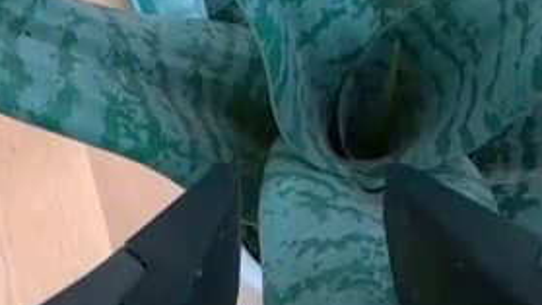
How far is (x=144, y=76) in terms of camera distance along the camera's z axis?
138 mm

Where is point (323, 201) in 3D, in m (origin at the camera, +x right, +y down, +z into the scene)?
(0.011, 0.010, 0.137)

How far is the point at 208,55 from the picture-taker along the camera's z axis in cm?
15.3

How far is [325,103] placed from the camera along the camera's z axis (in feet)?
0.536

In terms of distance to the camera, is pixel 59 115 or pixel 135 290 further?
pixel 59 115

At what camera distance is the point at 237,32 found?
0.158m

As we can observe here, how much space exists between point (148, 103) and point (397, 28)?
6.3cm

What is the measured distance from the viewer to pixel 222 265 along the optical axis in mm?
80

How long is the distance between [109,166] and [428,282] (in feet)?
0.746

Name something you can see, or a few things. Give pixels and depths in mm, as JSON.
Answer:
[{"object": "plant", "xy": [362, 94], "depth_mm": 164}]

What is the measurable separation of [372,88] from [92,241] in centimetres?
16.7

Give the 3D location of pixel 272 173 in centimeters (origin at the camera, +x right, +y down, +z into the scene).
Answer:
(0.0, 0.5, 14.9)

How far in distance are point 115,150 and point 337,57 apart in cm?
6.2

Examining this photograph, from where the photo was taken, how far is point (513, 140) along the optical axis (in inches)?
6.23

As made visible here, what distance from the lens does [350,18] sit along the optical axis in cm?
15.1

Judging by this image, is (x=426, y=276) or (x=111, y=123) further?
(x=111, y=123)

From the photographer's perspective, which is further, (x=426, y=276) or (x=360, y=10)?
(x=360, y=10)

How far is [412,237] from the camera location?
9.4 centimetres
